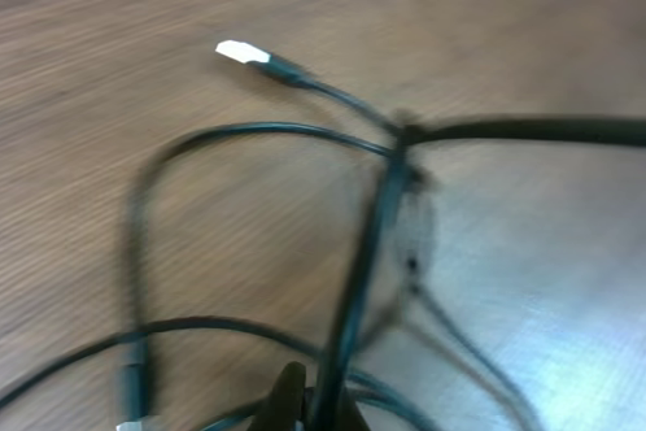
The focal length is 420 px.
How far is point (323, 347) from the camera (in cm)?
15.6
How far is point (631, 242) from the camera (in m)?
0.237
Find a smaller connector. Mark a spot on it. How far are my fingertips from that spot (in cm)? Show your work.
Where the fingertips would meet: at (310, 383), depth ≈ 9.5 cm
Smaller connector: at (278, 69), depth ≈ 18.5 cm
Forward = object depth - fingertip depth = 18.5 - 9.5 = 9.0 cm
Right of the fingertips ≈ -1.5 cm
Down from the fingertips ≈ -10.7 cm
Distance = sqrt(forward^2 + right^2 + down^2) = sqrt(9.0^2 + (-1.5)^2 + (-10.7)^2) = 14.1 cm
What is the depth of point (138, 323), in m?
0.137
